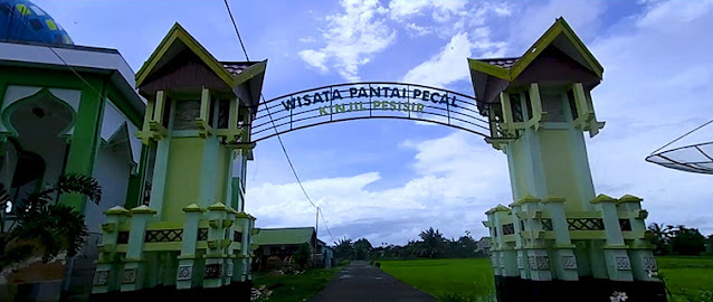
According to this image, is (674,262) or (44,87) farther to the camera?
(674,262)

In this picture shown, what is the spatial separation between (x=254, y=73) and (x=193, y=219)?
3200 mm

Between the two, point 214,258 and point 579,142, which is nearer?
point 214,258

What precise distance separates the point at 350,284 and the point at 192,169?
36.7ft

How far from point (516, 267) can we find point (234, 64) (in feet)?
23.7

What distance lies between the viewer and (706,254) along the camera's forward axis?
3706 centimetres

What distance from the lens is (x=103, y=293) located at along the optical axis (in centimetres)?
605

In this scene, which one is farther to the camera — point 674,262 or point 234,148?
point 674,262

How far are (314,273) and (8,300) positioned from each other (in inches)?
782

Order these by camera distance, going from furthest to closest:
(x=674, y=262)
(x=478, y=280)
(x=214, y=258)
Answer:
(x=674, y=262) > (x=478, y=280) > (x=214, y=258)

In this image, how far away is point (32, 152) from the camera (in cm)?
1233

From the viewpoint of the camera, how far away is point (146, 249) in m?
6.22

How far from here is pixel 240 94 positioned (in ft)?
26.4

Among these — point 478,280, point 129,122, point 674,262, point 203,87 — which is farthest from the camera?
point 674,262

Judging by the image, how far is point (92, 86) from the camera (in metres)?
9.60

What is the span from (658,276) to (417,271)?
920 inches

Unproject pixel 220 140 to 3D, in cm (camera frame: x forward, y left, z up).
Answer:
(758, 268, 21)

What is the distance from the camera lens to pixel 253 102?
929 cm

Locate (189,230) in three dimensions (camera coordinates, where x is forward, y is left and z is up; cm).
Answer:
(618, 269, -129)

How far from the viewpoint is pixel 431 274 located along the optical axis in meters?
23.6

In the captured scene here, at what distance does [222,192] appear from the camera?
771cm

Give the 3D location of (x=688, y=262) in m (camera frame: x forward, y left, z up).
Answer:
(27.02, -23.42, -7.83)

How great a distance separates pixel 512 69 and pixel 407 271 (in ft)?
78.5
